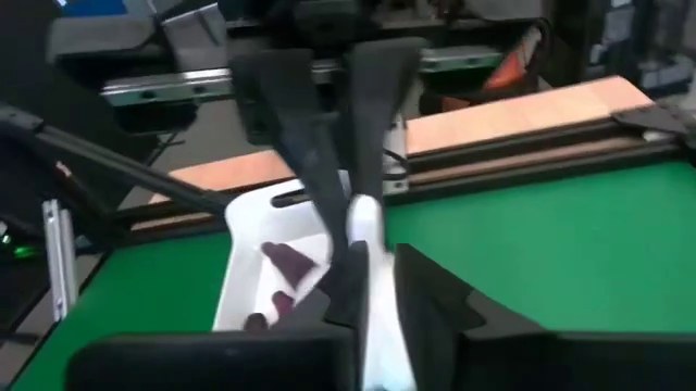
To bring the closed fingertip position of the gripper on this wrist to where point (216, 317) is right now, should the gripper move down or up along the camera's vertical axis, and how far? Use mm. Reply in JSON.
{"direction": "down", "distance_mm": 85}

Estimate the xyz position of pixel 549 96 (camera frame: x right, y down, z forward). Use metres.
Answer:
(0.286, -0.144, 0.498)

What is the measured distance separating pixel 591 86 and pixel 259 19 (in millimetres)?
520

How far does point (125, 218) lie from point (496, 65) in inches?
21.73

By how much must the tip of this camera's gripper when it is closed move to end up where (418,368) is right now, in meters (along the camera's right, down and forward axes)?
(0.006, 0.021, -0.028)

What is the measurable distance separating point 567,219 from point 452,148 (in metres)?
0.154

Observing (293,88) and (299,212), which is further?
(299,212)

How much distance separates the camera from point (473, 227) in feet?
1.195

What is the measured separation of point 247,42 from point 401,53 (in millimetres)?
58

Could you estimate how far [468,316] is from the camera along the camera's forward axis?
6.4 cm

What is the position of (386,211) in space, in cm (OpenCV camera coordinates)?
(4.5, 1.7, 41.9)

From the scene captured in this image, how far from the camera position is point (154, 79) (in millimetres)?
139

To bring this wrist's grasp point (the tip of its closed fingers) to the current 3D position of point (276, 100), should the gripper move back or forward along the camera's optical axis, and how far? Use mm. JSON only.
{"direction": "forward", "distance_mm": 19}

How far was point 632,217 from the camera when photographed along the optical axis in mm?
321

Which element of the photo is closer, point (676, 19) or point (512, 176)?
point (512, 176)

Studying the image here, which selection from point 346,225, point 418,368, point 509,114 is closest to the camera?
point 418,368

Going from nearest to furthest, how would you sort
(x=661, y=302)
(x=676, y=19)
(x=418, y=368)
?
(x=418, y=368)
(x=661, y=302)
(x=676, y=19)

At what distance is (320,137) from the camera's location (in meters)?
0.130

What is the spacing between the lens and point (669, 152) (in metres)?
0.349

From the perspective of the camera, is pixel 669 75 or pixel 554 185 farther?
pixel 669 75

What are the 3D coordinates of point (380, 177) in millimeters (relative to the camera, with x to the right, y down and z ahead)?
(12, -7, 131)

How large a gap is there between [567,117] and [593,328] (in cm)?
28.9

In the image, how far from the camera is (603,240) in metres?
0.313

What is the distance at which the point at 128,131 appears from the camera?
158 millimetres

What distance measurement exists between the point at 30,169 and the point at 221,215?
23.1 cm

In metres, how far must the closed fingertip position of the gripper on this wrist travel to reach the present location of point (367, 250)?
0.011

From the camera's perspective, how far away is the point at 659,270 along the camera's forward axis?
0.280m
